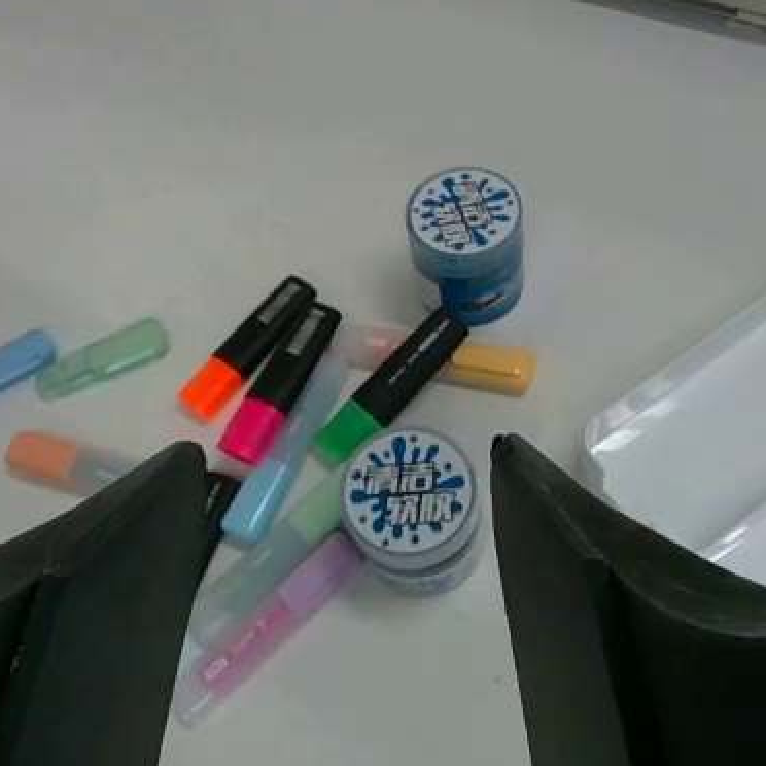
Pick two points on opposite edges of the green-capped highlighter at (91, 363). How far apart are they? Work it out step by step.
Real size ≈ 8.6 cm
Endpoints: (37, 387), (166, 332)
Size in the image = √((166 - 37)² + (387 - 332)²) = 140 px
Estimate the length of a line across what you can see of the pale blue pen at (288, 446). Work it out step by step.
Real size ≈ 11.6 cm
Endpoints: (236, 539), (338, 361)
Size in the image = √((338 - 236)² + (539 - 361)²) = 205 px
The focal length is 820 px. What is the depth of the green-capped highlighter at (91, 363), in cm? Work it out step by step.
Depth = focal length · real size / size in the image = 820 · 8.6 / 140 = 50.4 cm
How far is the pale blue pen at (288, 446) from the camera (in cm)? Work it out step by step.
Depth = focal length · real size / size in the image = 820 · 11.6 / 205 = 46.4 cm
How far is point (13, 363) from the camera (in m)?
0.506
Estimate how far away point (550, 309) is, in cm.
47.8
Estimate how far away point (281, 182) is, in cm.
56.1
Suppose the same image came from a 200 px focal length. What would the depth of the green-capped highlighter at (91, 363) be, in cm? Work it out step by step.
Depth = focal length · real size / size in the image = 200 · 8.6 / 140 = 12.3 cm
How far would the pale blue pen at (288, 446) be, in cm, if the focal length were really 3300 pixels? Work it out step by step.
Depth = focal length · real size / size in the image = 3300 · 11.6 / 205 = 186.7 cm
